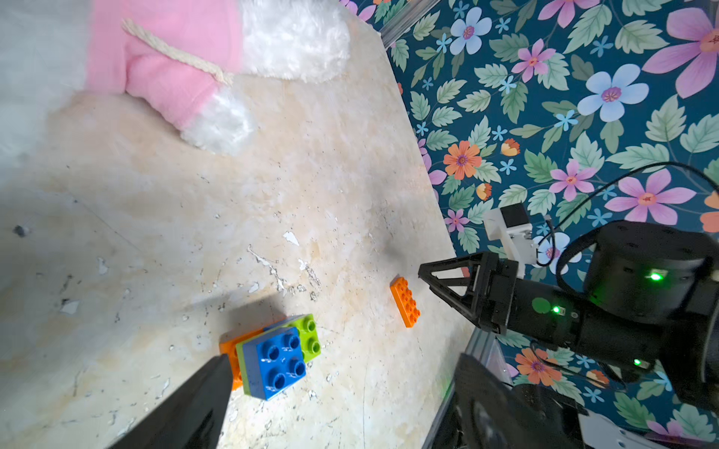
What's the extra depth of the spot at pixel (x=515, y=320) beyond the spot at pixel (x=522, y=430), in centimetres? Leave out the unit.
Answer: 18.2
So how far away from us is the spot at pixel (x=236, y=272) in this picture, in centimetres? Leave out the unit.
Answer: 21.7
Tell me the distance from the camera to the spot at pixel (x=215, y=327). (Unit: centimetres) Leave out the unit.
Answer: 19.4
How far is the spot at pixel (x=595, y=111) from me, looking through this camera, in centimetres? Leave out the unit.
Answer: 49.1
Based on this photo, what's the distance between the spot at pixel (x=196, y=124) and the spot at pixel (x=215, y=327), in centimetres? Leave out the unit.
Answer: 14.5
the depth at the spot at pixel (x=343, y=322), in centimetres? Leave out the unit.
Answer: 29.1
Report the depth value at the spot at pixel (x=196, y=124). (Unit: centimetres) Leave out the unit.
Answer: 18.5
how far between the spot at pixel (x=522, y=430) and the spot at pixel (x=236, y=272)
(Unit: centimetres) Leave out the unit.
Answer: 20.7
